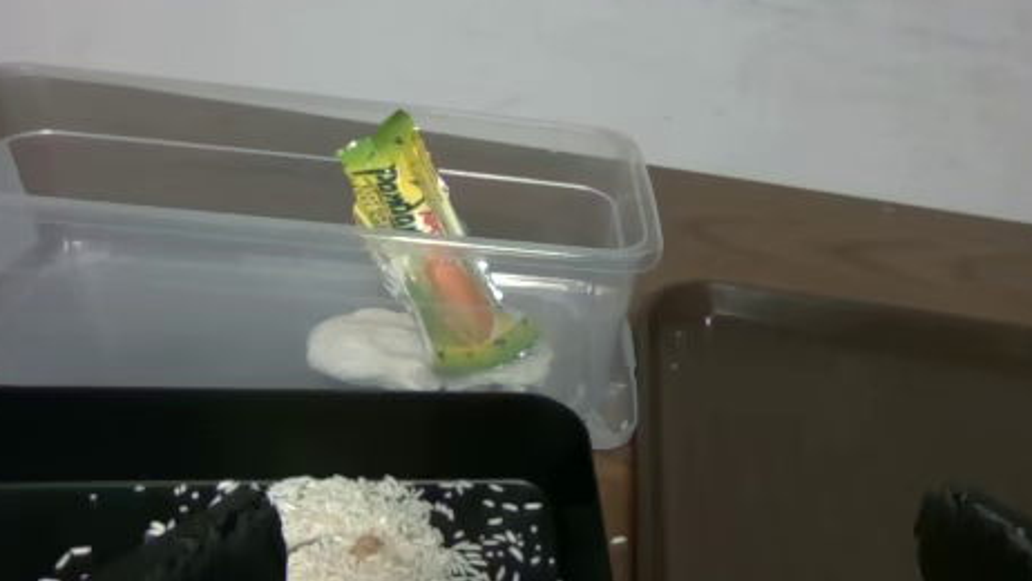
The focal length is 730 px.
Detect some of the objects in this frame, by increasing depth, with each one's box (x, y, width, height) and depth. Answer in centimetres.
white cloth: [306, 308, 248, 83], 31.8 cm
green snack packet: [337, 109, 204, 264], 32.2 cm

